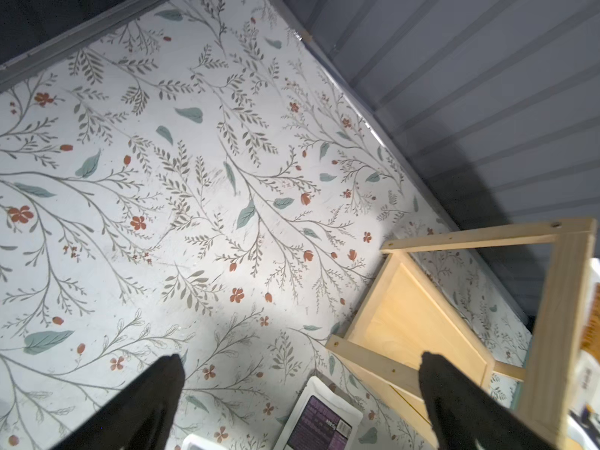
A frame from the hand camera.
1. What's the camera depth reading for the purple-labelled bag at column 322, row 420?
30.9 cm
2. Okay, how far behind the spot at pixel column 341, row 341 does the spot at pixel column 404, row 305 sit?
6.2 cm
3. What's the depth of the spot at pixel column 208, row 252 in this frame?
28.8 cm
